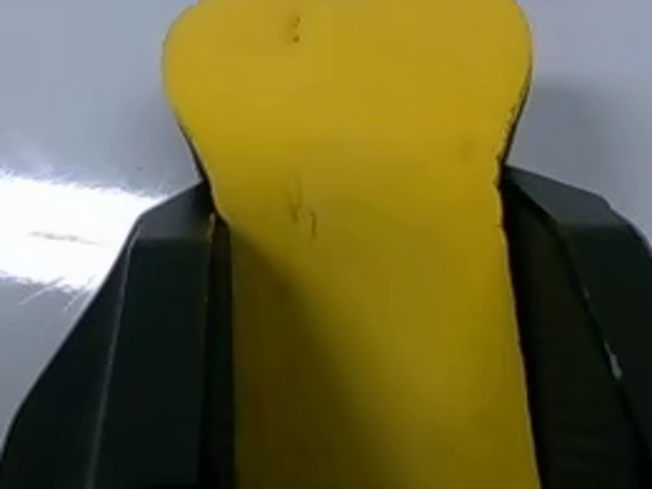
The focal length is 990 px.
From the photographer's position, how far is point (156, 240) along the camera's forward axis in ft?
0.292

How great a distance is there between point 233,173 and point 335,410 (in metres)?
0.024

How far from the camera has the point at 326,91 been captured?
0.096 meters

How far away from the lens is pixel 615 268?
8.1cm

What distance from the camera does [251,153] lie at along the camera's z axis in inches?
3.72

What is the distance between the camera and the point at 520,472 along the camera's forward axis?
88 mm

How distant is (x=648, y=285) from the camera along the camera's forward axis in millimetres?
80

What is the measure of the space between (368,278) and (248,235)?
0.012 meters

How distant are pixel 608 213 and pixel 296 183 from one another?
0.094 ft

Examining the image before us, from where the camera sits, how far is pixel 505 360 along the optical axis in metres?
0.090

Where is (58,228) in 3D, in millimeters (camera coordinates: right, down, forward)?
(-32, -2, 118)

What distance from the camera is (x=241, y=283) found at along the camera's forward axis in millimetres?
92

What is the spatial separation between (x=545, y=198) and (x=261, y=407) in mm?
33

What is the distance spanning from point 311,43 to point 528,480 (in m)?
0.045

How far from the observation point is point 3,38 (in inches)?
4.82

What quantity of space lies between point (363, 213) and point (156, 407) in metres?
0.032

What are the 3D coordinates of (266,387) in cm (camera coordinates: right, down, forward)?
(-0.6, 1.3, 9.1)

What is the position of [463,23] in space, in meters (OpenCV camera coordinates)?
(0.014, -0.022, 0.097)
